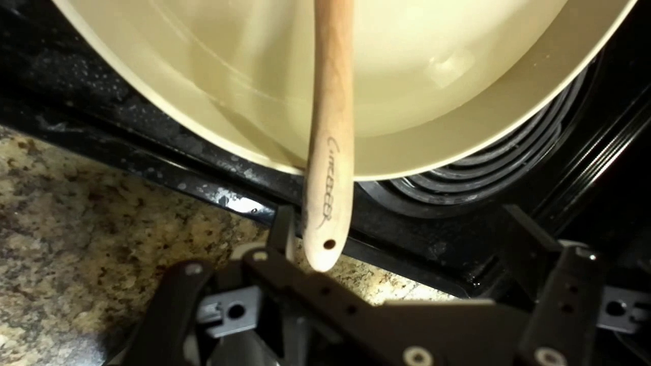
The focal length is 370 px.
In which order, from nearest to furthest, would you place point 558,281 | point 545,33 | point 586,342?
1. point 586,342
2. point 558,281
3. point 545,33

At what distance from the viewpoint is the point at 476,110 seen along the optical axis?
221 mm

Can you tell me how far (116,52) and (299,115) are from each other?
92 millimetres

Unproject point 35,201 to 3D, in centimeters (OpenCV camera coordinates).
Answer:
(-20.1, 1.2, 25.7)

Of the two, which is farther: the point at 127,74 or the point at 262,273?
the point at 127,74

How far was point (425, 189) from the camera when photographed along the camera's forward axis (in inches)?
11.39

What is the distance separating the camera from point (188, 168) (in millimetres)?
219

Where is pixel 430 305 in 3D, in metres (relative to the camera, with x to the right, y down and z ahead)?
(0.026, 0.031, 0.096)

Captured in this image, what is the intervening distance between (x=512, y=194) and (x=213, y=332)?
0.310 metres

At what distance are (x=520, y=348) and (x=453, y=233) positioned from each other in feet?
0.918

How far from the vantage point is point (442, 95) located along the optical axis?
0.743ft

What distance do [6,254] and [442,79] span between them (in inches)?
12.73

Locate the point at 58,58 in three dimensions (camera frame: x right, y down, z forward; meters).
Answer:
(-0.128, -0.060, 0.178)

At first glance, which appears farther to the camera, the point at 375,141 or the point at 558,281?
the point at 375,141

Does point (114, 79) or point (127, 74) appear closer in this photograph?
point (127, 74)

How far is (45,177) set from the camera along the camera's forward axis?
0.824 feet

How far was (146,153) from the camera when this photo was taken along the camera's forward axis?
0.206 m

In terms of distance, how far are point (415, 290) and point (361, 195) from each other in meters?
0.228

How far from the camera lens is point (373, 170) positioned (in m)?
0.192

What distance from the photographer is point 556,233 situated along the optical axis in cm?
35.5

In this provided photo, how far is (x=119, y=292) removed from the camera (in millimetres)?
315

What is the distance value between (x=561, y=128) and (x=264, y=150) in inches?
10.68

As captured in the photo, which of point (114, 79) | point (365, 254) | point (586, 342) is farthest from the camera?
point (365, 254)
